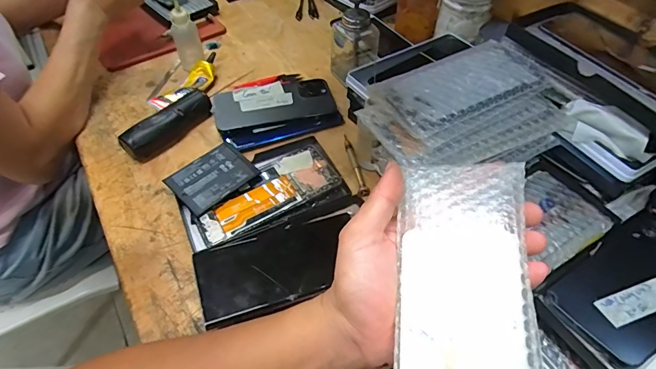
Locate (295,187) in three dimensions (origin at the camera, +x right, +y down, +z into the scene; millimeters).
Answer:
(-35, 3, 439)

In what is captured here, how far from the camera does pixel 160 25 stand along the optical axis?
2.126ft

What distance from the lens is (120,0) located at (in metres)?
0.507

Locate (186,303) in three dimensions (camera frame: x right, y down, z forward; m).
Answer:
(-0.131, 0.110, 0.368)

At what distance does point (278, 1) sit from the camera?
0.698 metres

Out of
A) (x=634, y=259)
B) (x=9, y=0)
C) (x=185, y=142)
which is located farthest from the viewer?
(x=9, y=0)

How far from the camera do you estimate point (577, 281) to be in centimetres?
33.8

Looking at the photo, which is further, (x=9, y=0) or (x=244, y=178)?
(x=9, y=0)

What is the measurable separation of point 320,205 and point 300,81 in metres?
0.208

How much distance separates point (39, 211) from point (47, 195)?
0.087 ft

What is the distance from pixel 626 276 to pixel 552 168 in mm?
151

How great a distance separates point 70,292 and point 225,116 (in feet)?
1.412

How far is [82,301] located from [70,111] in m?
0.375

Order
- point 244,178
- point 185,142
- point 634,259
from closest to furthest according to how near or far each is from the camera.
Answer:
1. point 634,259
2. point 244,178
3. point 185,142

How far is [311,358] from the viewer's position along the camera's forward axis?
0.255 meters

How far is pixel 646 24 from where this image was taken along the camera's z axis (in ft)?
1.337

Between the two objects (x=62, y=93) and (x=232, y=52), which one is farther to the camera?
(x=232, y=52)

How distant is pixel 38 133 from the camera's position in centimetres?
43.2

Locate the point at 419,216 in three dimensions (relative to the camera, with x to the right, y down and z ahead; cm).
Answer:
(6.2, 2.2, 26.8)

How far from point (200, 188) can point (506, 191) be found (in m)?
0.304

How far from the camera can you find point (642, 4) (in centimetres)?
40.3

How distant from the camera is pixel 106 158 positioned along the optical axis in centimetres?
47.3

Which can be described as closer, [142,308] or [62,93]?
[142,308]
